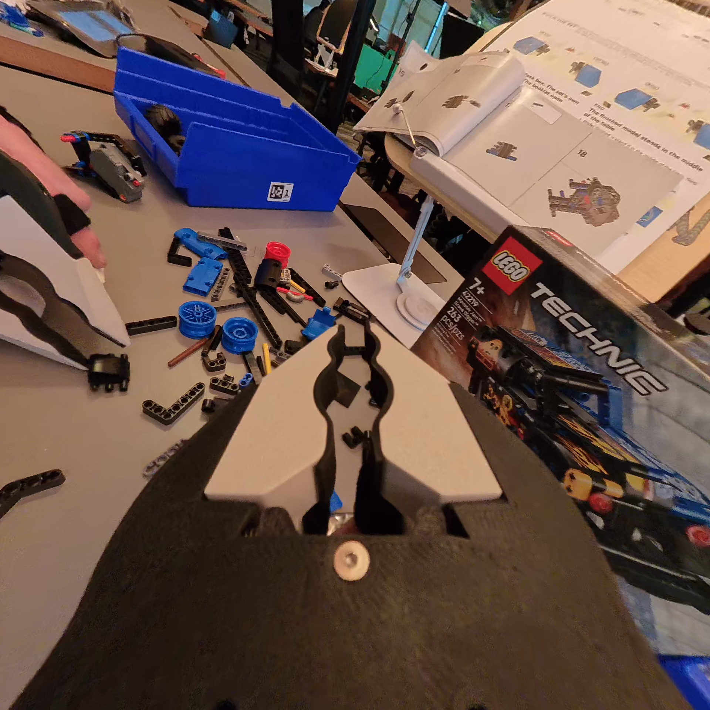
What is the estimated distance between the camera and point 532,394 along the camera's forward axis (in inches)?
8.44

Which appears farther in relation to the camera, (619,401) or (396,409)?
(619,401)

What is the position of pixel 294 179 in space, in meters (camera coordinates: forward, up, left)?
(0.461, 0.271, 0.094)

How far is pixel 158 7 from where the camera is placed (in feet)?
3.415

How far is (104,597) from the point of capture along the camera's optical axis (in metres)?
0.048

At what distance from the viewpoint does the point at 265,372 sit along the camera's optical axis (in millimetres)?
276

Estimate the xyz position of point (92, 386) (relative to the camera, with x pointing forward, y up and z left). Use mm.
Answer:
(212, -22, 187)

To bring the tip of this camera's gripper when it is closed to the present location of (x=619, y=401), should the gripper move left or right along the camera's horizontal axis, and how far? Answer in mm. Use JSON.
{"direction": "right", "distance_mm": 157}

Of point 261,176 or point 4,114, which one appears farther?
point 261,176

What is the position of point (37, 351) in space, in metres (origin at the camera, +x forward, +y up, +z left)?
(0.197, 0.003, 0.210)

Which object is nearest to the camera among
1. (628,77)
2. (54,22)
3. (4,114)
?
(4,114)

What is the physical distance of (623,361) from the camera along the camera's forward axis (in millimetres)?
173

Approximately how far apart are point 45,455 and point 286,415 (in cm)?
19.8

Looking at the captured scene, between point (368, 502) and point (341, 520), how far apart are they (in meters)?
0.024

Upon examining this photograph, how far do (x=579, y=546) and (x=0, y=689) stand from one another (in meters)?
0.228

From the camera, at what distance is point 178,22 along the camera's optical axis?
1.019 m

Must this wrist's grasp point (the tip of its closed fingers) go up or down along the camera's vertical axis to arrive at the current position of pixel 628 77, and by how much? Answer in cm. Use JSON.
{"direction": "up", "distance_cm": 27.8}

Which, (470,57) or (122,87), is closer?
(470,57)

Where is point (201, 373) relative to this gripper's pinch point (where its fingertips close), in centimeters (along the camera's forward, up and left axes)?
(10.1, -3.1, 13.1)

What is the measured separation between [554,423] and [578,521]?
17.5 centimetres

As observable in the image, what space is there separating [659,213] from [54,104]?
764 mm

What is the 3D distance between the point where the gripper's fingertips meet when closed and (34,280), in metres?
0.287

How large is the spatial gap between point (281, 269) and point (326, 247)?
116mm

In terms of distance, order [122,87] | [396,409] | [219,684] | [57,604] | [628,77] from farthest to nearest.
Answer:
[122,87]
[628,77]
[57,604]
[396,409]
[219,684]

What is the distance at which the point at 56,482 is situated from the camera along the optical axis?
16.9 cm

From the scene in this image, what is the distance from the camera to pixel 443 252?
7.479ft

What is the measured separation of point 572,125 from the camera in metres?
0.307
